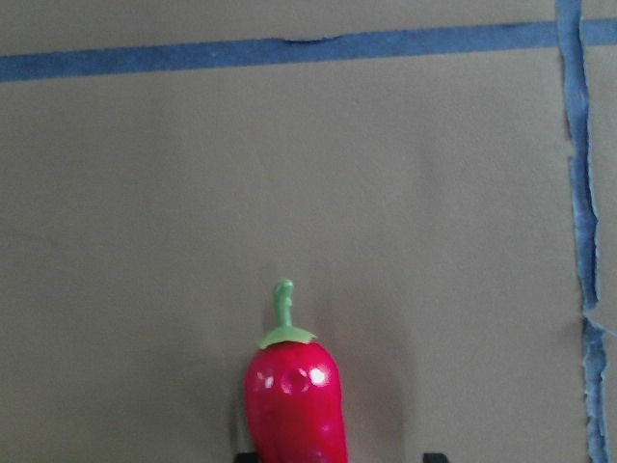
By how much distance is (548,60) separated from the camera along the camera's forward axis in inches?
6.68

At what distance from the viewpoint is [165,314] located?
16.9cm

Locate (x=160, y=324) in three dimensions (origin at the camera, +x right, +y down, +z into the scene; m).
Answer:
(-0.056, 0.034, 0.168)

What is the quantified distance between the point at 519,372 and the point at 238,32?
0.544ft

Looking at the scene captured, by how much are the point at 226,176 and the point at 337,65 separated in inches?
2.35

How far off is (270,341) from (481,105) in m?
0.117

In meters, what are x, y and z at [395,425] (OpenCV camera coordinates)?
(0.032, 0.072, 0.167)

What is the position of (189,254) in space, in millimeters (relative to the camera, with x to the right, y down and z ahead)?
(-45, 8, 169)

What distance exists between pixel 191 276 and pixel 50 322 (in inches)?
2.20

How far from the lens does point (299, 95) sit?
0.170 m

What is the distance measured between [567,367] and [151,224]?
0.540 ft

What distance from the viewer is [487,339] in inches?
6.58

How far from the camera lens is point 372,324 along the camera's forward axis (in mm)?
168

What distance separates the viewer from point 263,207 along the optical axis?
0.555 feet

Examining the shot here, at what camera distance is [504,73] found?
0.170 meters

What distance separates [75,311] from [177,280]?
0.132 ft

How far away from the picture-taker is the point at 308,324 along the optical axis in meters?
0.168

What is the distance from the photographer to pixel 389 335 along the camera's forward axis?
16.8cm
